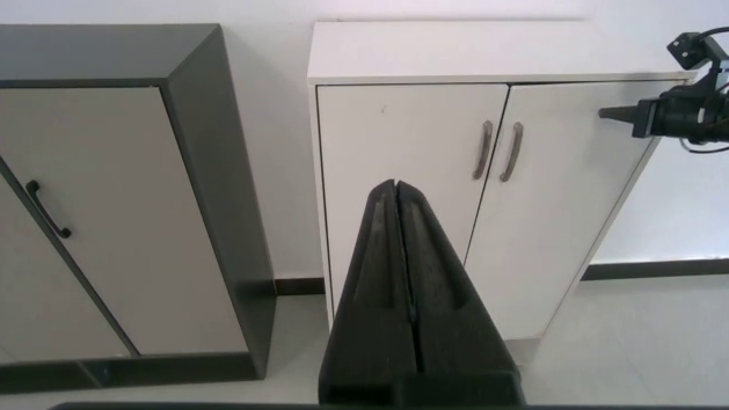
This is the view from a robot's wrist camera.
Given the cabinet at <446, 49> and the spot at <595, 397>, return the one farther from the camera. the spot at <595, 397>
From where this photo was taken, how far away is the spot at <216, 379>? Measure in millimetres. around 896 millimetres
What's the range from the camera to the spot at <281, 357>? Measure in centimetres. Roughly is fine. around 97 centimetres
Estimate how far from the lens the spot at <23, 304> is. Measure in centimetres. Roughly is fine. around 69 centimetres
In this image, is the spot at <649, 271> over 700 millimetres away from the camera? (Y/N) Y
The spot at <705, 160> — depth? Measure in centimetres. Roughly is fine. around 91 centimetres
